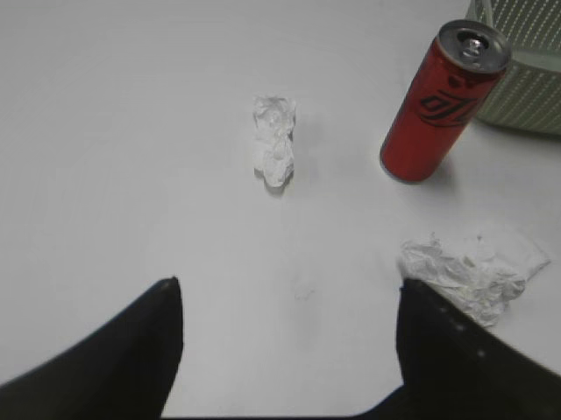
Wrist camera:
### Set the gripper width for the white tissue at 273,111: how wide is it?
Options: 34 mm | 18 mm
34 mm

